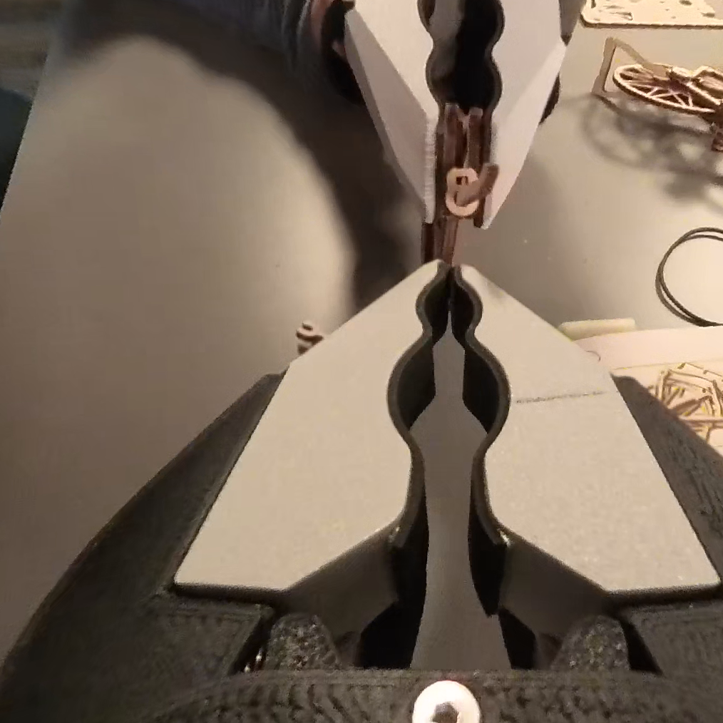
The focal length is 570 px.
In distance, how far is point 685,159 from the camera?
0.849 feet

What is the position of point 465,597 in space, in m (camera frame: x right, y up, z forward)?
(0.030, -0.064, 0.160)

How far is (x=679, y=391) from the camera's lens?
17.5cm

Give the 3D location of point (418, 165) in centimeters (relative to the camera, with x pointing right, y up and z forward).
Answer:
(1.6, 5.2, 14.7)

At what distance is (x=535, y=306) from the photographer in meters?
0.214

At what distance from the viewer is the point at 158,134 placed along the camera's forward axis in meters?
0.285

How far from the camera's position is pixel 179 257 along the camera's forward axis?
23.9 centimetres

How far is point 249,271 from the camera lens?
0.233 metres

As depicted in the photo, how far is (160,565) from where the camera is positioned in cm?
7.4

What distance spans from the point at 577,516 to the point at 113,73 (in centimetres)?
33.9

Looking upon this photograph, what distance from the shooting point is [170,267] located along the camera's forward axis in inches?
9.31

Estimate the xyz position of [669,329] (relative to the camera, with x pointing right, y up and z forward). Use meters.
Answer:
(0.120, 0.013, 0.204)

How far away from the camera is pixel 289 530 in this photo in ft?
0.247
